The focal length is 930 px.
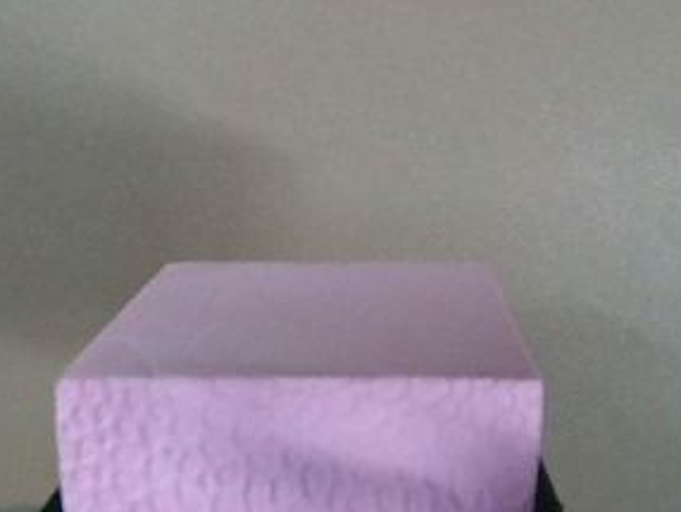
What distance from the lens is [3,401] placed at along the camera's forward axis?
10.84 inches

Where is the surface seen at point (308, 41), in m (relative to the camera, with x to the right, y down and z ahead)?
(-0.009, -0.061, 0.257)

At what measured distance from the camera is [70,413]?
0.392 feet

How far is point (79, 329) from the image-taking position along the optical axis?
272mm

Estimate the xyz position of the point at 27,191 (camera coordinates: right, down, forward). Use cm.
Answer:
(-8.8, -1.9, 26.4)

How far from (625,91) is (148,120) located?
0.137 meters

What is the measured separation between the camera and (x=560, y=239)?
27.0 cm

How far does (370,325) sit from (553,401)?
154mm

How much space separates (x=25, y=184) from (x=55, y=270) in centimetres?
2.6

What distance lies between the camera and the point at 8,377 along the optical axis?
0.274 meters

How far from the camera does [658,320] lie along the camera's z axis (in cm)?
27.6

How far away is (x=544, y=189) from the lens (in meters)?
0.267

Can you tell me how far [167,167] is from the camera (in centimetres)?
26.3

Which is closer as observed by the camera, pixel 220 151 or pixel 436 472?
pixel 436 472

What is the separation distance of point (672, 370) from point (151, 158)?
16.6 centimetres

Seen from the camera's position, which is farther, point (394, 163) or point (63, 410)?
point (394, 163)

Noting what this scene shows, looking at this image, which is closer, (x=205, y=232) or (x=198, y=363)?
(x=198, y=363)

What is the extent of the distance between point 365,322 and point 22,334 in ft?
0.525

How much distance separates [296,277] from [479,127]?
11.3cm

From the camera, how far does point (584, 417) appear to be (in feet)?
0.922

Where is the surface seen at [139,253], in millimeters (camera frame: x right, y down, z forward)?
(-57, -1, 268)
